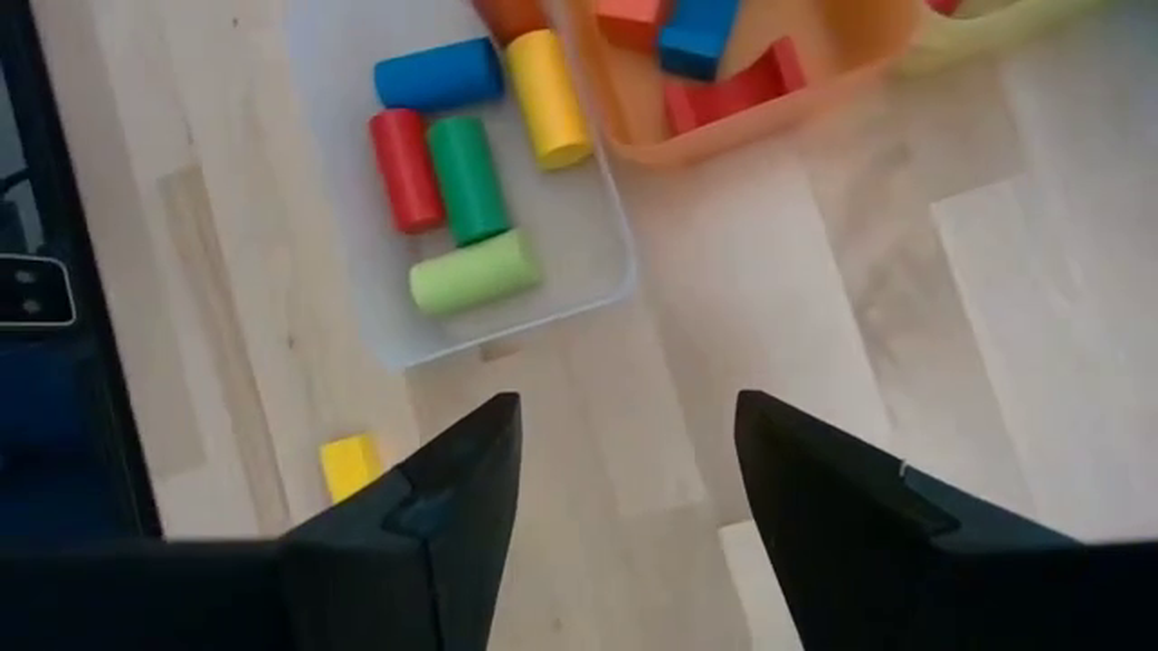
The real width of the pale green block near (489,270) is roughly 2.9 cm.
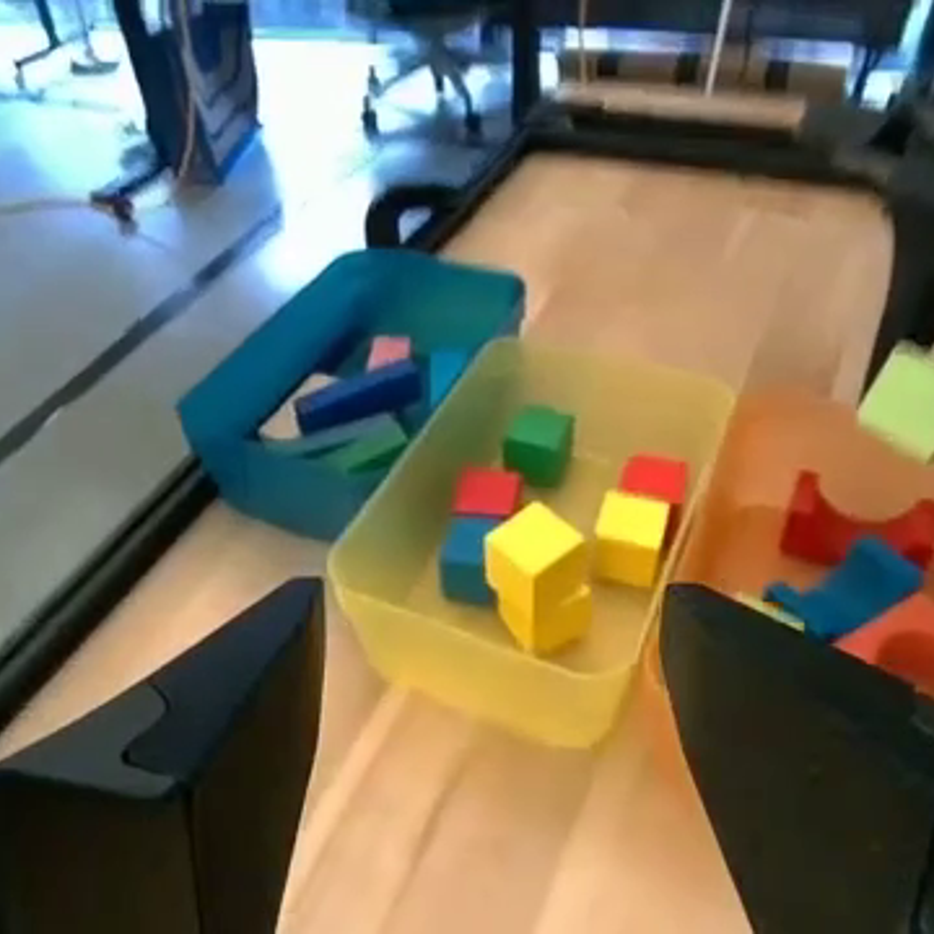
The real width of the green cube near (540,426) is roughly 3.4 cm.
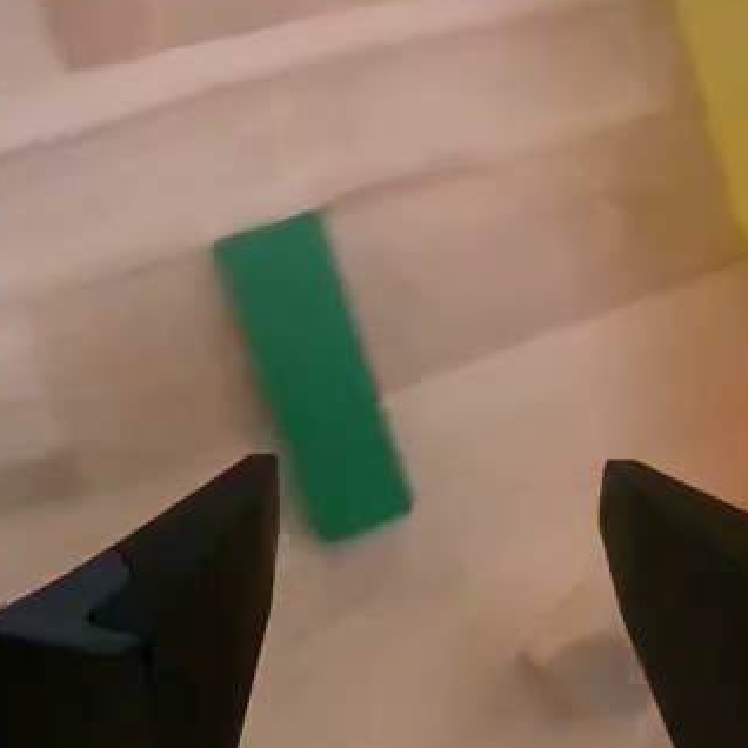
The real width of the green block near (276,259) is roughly 2.6 cm.
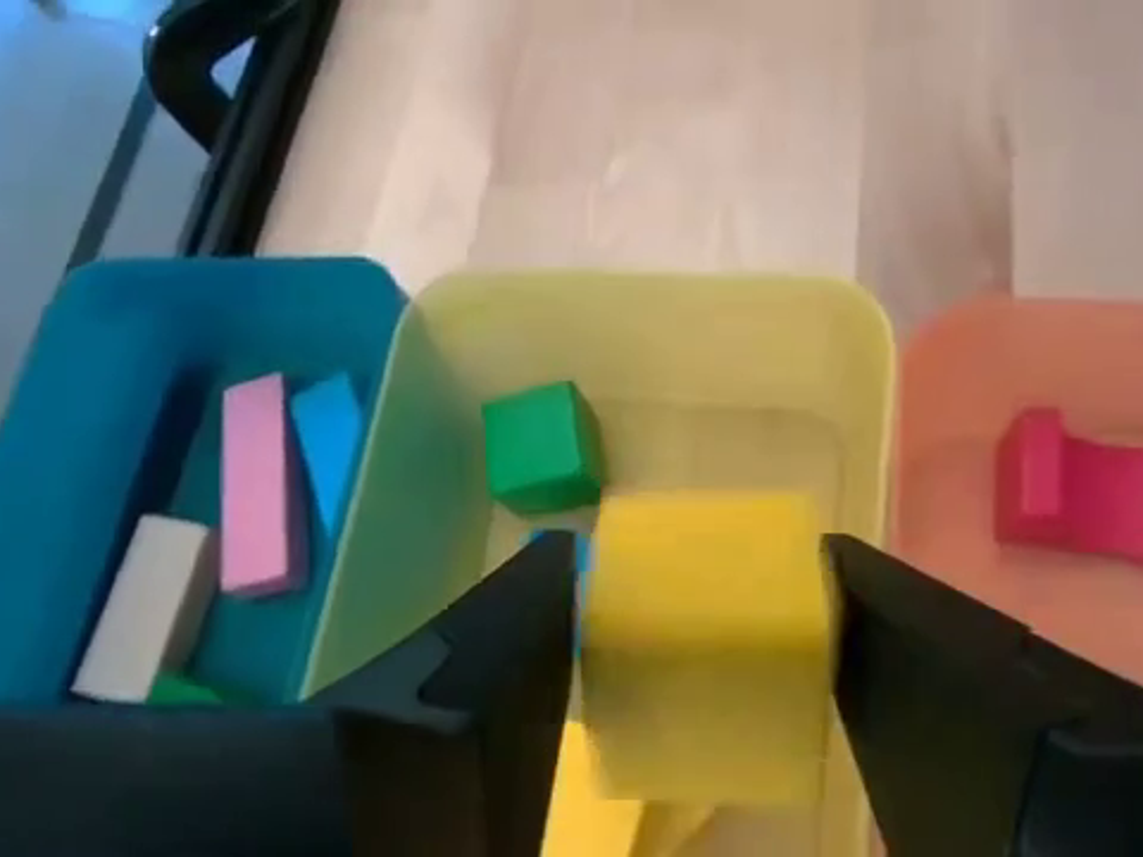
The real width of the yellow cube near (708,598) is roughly 2.8 cm.
